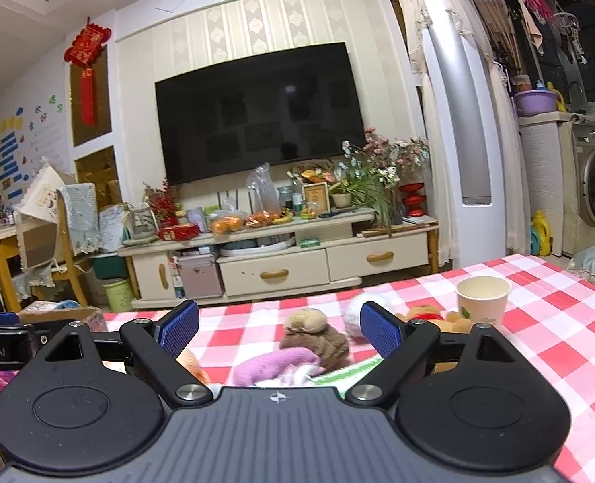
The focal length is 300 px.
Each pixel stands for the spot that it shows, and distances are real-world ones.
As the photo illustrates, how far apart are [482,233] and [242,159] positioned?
1.25 m

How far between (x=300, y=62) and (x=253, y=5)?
539 mm

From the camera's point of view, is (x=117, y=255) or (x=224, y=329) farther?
(x=117, y=255)

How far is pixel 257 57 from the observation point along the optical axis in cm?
144.1

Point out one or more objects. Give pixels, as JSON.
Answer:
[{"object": "yellow bear", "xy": [430, 316]}, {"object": "paper cup", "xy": [482, 300]}, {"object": "white fluffy ball", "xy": [356, 312]}, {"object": "brown plush", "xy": [316, 334]}, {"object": "pink plush", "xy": [278, 362]}]

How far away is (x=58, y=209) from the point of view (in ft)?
4.19

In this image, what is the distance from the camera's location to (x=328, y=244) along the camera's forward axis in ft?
4.52

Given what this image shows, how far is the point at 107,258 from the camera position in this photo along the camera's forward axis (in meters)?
1.54

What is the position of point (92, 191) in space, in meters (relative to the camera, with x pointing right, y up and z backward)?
(-1.235, 0.304, -1.531)

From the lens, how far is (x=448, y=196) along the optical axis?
1.27 metres

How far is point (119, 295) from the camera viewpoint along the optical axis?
1.55 metres

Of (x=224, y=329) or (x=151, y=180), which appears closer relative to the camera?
(x=224, y=329)

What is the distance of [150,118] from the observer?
1.59m

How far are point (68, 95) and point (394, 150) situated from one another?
226.7cm

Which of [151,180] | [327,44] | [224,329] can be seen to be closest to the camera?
[224,329]

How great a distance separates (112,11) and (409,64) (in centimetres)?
208.6

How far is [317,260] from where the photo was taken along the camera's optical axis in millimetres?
1388

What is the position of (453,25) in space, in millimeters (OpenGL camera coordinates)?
(721, 957, -969)
